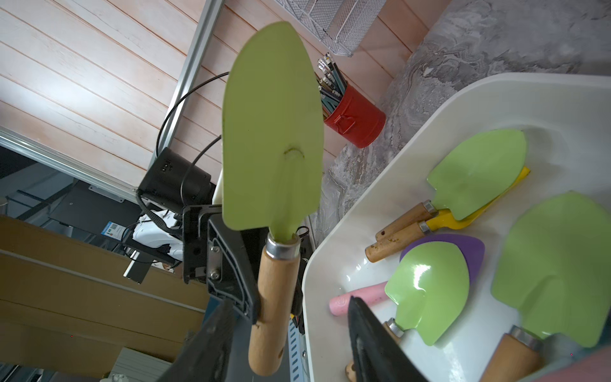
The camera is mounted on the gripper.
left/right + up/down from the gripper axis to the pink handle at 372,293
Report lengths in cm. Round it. Shift 10 cm right and 16 cm down.
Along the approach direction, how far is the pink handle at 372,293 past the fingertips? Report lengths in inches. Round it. 5 in along the approach axis.
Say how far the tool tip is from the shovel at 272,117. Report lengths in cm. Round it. Something like 8 cm.
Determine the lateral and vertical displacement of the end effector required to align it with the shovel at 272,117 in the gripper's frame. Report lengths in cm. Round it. The gripper should go 1 cm left and 7 cm up.
